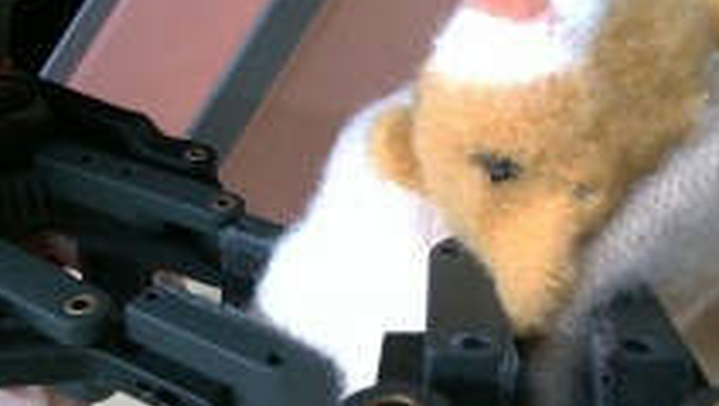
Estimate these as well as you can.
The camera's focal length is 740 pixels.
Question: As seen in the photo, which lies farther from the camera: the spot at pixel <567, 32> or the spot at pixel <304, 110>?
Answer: the spot at pixel <304, 110>

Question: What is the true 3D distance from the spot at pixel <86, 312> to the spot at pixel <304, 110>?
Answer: 0.136 m

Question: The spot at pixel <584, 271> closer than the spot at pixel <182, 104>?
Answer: yes

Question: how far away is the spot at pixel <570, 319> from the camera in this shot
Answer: 0.089 m

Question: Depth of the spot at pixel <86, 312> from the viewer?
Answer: 0.132 m

